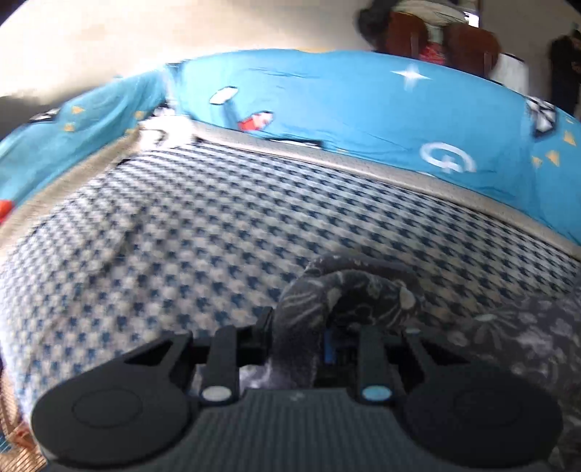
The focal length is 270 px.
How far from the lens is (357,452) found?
0.135 feet

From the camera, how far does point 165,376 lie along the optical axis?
2.45 inches

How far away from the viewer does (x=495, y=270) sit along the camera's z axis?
239 mm

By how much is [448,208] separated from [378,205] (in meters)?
0.099

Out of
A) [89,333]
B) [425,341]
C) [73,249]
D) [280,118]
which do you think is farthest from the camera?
[280,118]

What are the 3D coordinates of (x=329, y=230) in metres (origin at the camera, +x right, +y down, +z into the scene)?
(0.035, -0.022, 0.288)

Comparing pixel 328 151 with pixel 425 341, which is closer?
pixel 425 341

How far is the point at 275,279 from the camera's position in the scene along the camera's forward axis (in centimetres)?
24.8

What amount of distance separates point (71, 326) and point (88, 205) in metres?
0.216

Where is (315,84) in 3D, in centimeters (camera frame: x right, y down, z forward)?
(3.0, -26.5, 37.4)

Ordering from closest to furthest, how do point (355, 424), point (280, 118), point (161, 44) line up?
point (355, 424) < point (280, 118) < point (161, 44)

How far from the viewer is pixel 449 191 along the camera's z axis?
325 millimetres

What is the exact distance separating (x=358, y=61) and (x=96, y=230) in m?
0.445

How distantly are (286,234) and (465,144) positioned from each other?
0.275 m

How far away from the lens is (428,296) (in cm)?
22.5

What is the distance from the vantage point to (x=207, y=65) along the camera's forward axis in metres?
0.444

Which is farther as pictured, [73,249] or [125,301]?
[73,249]

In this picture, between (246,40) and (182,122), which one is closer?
(182,122)

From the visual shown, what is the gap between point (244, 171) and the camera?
1.236 feet

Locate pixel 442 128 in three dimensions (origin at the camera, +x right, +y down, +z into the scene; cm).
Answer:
(20.2, -16.9, 30.8)

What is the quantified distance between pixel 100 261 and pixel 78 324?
0.083m

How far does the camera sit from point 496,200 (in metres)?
0.302

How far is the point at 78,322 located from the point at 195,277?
5.41 inches
